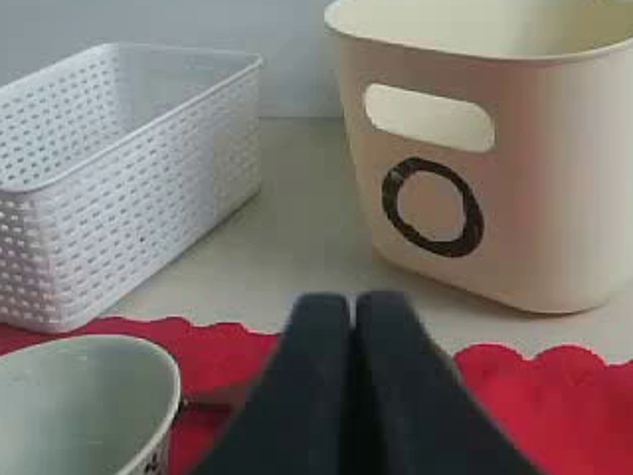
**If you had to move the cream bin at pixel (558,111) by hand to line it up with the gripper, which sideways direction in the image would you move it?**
left

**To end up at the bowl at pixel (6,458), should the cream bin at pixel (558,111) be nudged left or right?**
left

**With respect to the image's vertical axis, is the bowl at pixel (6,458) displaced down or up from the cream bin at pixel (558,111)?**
down

